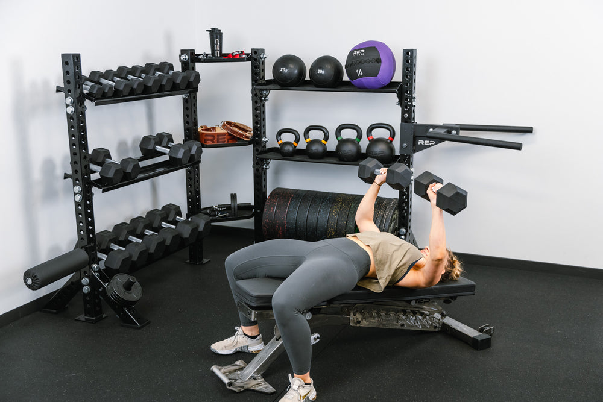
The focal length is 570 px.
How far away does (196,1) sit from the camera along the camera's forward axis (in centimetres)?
417

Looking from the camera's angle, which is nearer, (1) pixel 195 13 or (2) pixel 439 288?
(2) pixel 439 288

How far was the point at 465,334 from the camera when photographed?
9.00ft

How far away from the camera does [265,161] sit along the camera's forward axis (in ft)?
12.4

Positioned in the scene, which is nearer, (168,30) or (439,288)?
(439,288)

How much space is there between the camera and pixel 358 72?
3.27m

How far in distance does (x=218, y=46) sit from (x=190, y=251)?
4.42ft

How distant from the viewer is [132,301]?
2.90 meters

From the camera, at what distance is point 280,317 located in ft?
7.20

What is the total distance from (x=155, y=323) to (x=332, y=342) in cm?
93

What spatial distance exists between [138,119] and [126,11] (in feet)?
2.18

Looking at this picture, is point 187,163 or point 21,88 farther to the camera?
point 187,163

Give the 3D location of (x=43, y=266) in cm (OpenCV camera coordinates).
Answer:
(-123, 31, 271)

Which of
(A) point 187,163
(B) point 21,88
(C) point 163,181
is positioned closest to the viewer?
(B) point 21,88

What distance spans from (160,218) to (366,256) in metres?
1.51

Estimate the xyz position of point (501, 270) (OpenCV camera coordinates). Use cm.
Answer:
(131, 45, 371)

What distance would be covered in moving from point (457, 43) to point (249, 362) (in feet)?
7.63

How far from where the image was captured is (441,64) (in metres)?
3.62

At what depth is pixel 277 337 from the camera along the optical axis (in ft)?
8.23

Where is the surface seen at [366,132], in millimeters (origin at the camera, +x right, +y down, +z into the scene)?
(419, -445, 3686)

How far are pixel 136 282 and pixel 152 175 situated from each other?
23.7 inches

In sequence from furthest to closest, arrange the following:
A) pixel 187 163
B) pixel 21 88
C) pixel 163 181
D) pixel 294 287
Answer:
1. pixel 163 181
2. pixel 187 163
3. pixel 21 88
4. pixel 294 287

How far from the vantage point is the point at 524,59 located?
345cm
